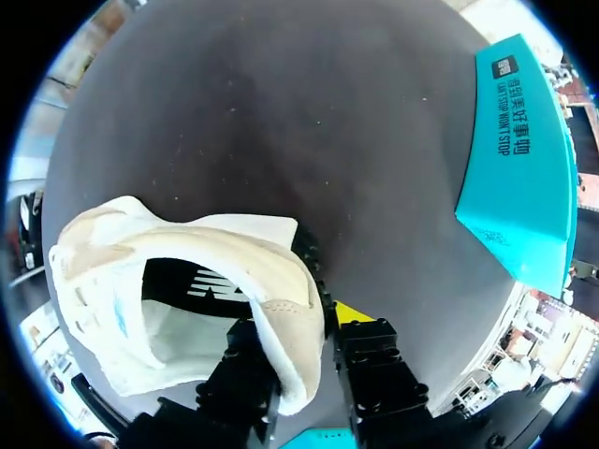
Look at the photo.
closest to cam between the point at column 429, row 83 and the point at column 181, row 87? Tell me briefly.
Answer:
Going with the point at column 181, row 87.
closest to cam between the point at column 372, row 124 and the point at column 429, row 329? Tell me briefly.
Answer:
Going with the point at column 372, row 124.
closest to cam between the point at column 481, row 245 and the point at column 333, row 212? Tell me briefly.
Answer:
Going with the point at column 333, row 212.
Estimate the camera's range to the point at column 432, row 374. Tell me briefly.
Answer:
0.236 metres.
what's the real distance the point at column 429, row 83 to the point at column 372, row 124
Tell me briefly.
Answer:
Close to 0.114 metres.
